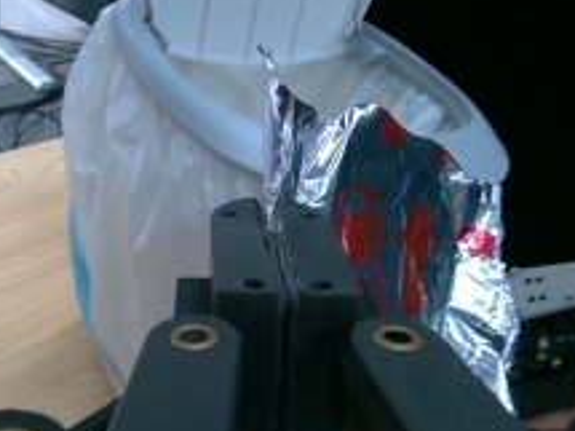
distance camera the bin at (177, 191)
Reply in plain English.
Along the camera's viewing axis, the bin at (177, 191) is 9.4 in out.

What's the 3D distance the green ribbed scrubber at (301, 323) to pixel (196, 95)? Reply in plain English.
I don't see a green ribbed scrubber.

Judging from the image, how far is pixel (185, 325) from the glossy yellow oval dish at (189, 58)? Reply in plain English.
I can't tell, because I don't see any glossy yellow oval dish.

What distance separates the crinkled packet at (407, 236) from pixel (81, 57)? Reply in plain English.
Between the crinkled packet at (407, 236) and pixel (81, 57), the distance is 9.4 in.

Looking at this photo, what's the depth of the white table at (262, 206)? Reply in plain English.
I can't tell, because I don't see any white table.

